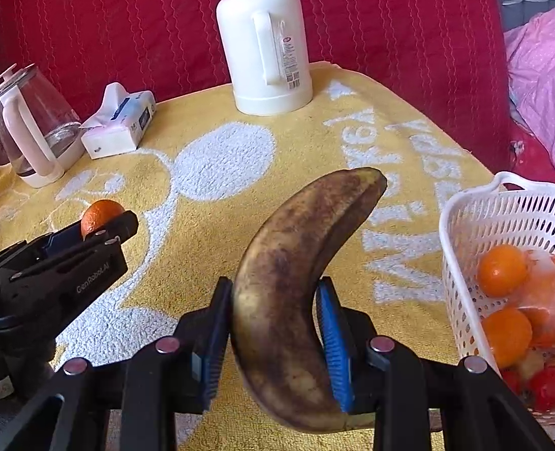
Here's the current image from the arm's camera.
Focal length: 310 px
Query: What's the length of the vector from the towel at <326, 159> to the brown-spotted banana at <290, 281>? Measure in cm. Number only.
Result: 24.9
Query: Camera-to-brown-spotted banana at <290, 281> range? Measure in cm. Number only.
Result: 11.0
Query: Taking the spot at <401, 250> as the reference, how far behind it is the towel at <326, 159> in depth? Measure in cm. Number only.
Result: 9.6
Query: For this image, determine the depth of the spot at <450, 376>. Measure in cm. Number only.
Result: 7.0
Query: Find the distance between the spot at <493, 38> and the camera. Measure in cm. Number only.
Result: 72.6
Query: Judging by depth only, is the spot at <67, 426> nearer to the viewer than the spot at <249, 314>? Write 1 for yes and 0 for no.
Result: 1
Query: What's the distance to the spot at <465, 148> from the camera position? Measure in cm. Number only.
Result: 90.5
